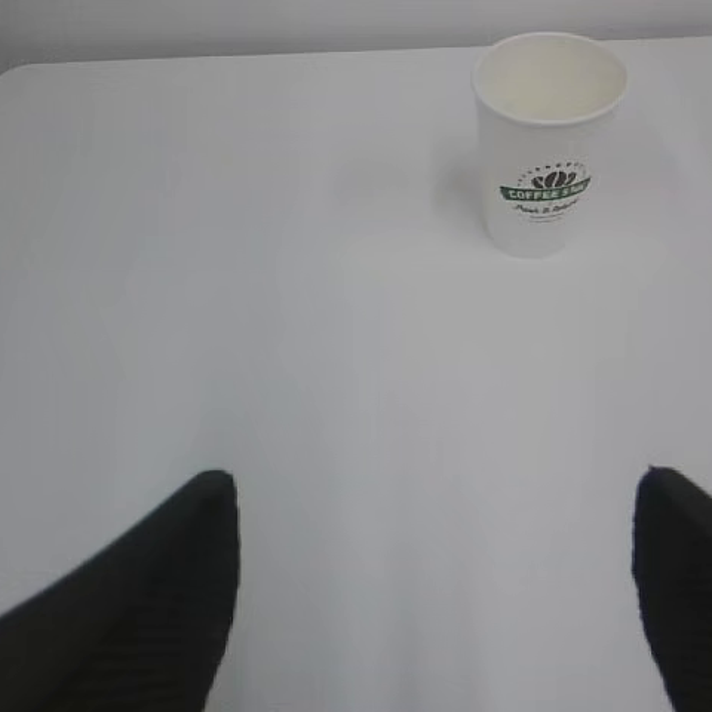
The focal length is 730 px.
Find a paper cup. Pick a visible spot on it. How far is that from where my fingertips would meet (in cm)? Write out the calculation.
Where the fingertips would meet: at (441, 532), depth ≈ 12.0 cm
Paper cup: at (549, 140), depth ≈ 36.3 cm
Ahead = object depth - fingertip depth = 36.3 - 12.0 = 24.3 cm
Right of the fingertips ≈ 5.8 cm
Down from the fingertips ≈ -13.0 cm
Distance = sqrt(ahead^2 + right^2 + down^2) = sqrt(24.3^2 + 5.8^2 + (-13.0)^2) = 28.2 cm
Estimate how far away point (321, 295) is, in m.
0.433
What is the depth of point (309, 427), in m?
0.376
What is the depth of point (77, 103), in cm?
55.9
